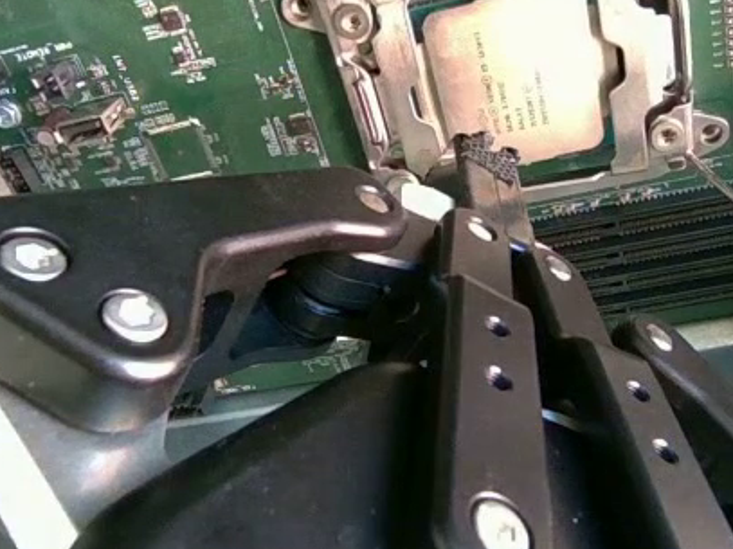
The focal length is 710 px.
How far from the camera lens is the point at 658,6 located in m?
0.159

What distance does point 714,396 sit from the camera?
0.106 metres

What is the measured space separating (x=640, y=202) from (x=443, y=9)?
3.04 inches

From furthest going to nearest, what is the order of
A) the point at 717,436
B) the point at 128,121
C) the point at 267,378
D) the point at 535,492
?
the point at 267,378 > the point at 128,121 > the point at 717,436 > the point at 535,492

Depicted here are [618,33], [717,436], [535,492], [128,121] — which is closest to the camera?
[535,492]

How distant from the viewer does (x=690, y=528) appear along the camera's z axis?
73 millimetres

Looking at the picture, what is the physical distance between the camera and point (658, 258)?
19.9 cm

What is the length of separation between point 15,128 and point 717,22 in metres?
0.185

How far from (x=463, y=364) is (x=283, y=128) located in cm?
12.3

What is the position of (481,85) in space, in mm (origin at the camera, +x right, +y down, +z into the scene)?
(28, -46, 168)

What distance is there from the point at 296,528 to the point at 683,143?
0.489 feet

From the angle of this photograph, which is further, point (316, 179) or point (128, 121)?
point (128, 121)

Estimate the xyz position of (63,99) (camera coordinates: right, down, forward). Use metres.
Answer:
(-0.078, -0.045, 0.187)

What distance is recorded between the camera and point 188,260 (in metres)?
0.084

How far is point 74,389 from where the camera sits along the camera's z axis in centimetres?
7.1

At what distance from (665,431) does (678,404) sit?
0.021m

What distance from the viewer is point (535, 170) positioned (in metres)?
0.186

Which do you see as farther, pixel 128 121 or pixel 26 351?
pixel 128 121

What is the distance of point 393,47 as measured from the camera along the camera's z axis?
0.546ft

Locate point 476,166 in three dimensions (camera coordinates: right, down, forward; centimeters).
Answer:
(2.3, -2.3, 14.6)

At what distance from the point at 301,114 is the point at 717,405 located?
125 mm

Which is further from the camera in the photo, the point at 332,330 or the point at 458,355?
the point at 332,330

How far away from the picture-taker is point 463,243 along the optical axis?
11.3cm
